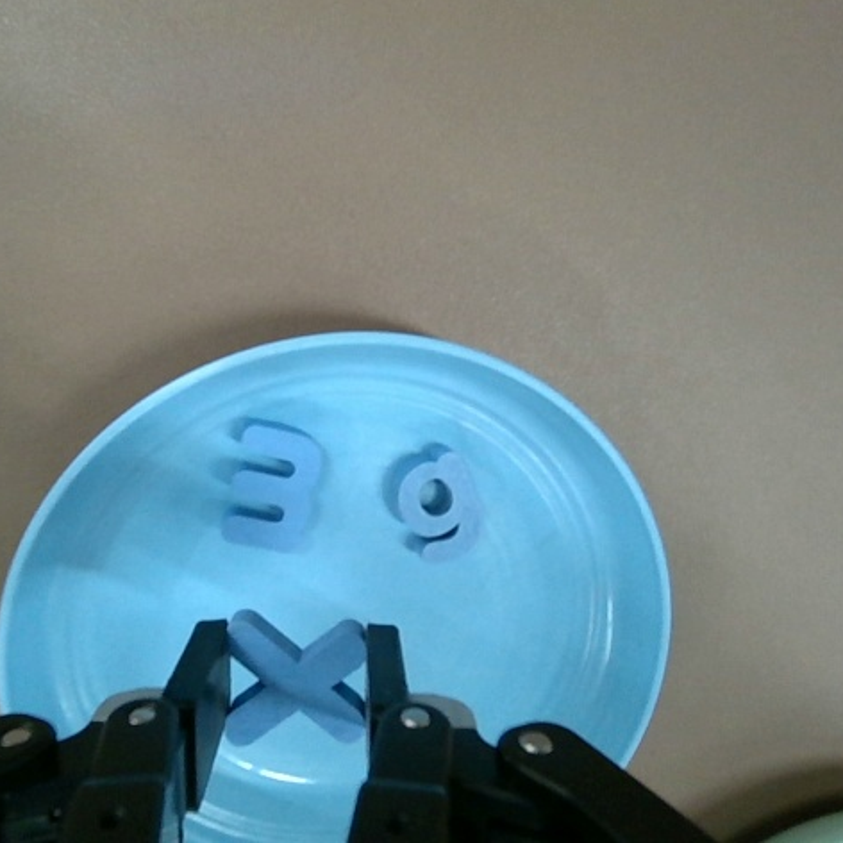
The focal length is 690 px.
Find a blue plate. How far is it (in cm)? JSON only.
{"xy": [538, 624], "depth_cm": 22.8}
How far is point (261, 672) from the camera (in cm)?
15.0
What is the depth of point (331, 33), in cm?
18.5
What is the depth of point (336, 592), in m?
0.218
